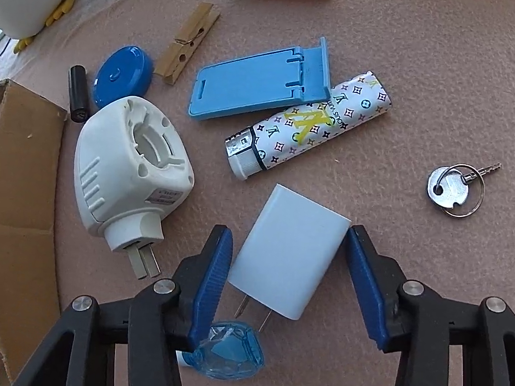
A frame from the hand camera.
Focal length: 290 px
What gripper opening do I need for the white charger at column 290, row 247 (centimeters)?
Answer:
3.3 centimetres
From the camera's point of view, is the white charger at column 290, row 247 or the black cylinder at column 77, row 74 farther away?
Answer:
The black cylinder
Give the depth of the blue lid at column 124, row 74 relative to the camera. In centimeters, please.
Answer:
16.5 centimetres
